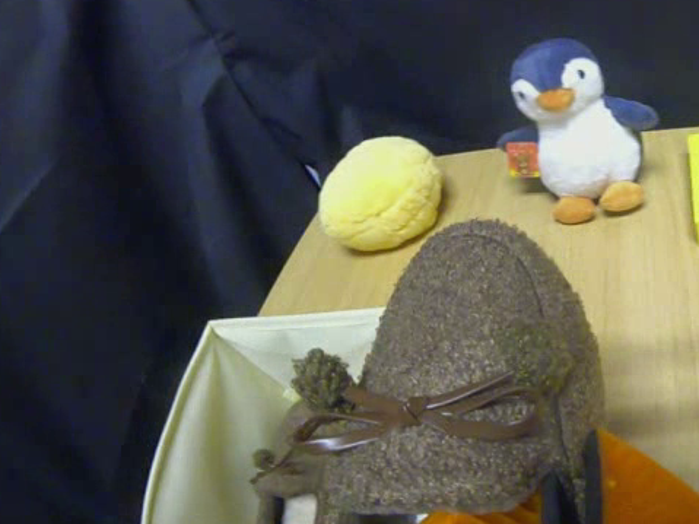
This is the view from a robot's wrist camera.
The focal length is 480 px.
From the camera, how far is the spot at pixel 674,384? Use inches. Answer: 12.3 in
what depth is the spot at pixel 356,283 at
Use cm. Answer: 62.4 cm
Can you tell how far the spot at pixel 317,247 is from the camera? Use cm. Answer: 72.8 cm
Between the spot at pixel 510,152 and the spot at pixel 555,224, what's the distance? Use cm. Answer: 11.4 cm
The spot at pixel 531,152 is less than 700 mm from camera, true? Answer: Yes
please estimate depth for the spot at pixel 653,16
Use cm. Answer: 47.7 cm
